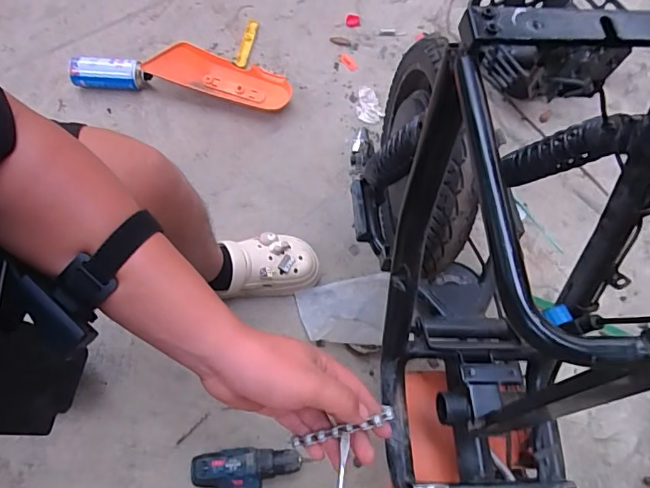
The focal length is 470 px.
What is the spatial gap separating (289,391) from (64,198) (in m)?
0.213

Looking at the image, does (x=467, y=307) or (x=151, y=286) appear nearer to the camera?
(x=151, y=286)

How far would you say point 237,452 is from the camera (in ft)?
2.602

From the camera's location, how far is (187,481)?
80.8 cm

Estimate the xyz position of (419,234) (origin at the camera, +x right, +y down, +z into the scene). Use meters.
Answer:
(0.099, -0.010, 0.505)

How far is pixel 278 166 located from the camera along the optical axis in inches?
41.02

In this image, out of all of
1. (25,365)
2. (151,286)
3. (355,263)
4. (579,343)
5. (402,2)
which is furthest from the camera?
(402,2)

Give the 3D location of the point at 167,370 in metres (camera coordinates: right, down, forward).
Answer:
(-0.303, 0.243, 0.877)

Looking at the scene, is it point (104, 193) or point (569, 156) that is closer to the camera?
point (104, 193)

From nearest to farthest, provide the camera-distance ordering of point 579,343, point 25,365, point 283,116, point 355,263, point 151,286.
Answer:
point 579,343 < point 151,286 < point 25,365 < point 355,263 < point 283,116

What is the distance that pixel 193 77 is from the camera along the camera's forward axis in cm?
107.9

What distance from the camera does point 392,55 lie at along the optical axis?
3.959 feet

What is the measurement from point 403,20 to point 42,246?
3.793 ft

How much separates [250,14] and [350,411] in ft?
3.690

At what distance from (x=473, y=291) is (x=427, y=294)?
0.066 metres

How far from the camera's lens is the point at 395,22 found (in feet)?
4.074

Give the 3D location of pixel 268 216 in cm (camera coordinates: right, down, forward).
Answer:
(-12.4, -5.9, 100.8)

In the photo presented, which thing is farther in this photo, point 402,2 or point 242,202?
point 402,2

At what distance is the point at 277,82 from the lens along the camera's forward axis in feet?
3.615

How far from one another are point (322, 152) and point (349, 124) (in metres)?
0.102

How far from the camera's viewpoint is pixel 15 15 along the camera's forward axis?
1139mm

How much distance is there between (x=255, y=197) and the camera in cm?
101.7

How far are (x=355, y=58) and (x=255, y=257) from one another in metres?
0.623
